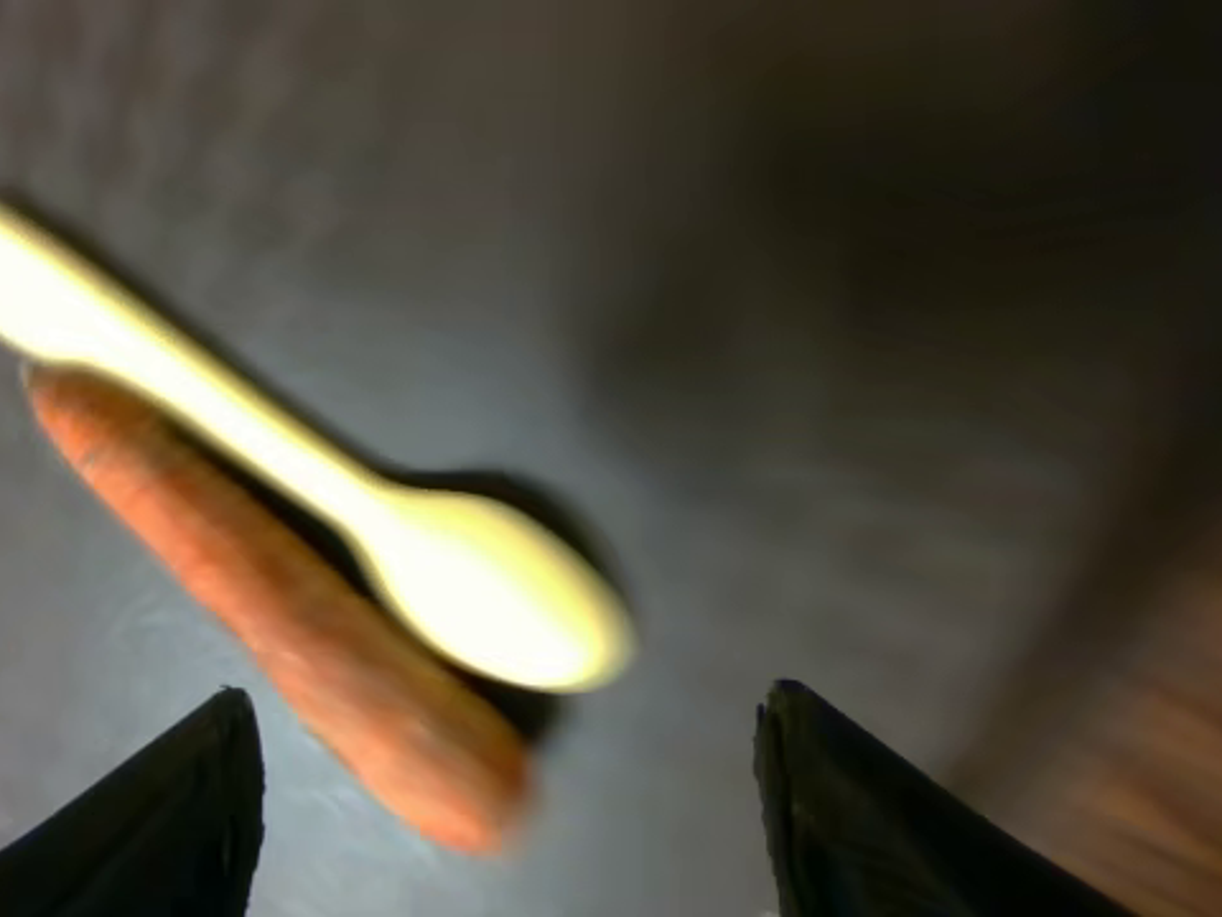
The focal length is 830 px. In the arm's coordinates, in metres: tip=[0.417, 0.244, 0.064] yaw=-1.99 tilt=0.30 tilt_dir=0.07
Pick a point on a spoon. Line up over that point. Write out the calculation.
Spoon: pixel (487, 584)
Spot straight below the gripper: (547, 575)
Error right in the image ≈ -0.011 m
Error up in the image ≈ -0.002 m
Image right, in the arm's axes = (cos(yaw), sin(yaw)) = (cos(-1.99), sin(-1.99)) = (-0.407, -0.913)
Image up, in the arm's axes = (-sin(yaw), cos(yaw)) = (0.913, -0.407)
Move = error right · image right + error up · image up = -0.011 · (-0.407, -0.913) + (-0.002) · (0.913, -0.407) = (0.003, 0.011) m
Target = tip + move = (0.417, 0.244) + (0.003, 0.011) = (0.420, 0.255) m
Distance to move = √(0.003² + 0.011²) = 0.011 m
Lined up before moving (within 0.02 m)? 0.011 < 0.02, so yes
